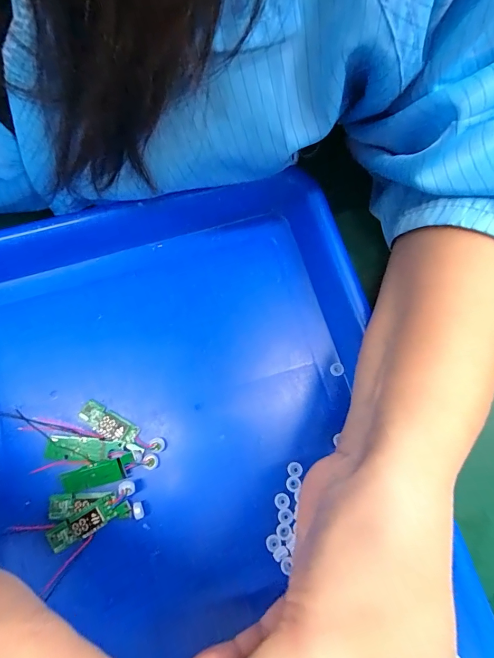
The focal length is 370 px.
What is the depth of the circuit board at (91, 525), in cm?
19.1
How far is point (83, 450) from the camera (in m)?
0.200
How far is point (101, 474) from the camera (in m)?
0.192
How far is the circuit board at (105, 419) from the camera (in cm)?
20.5
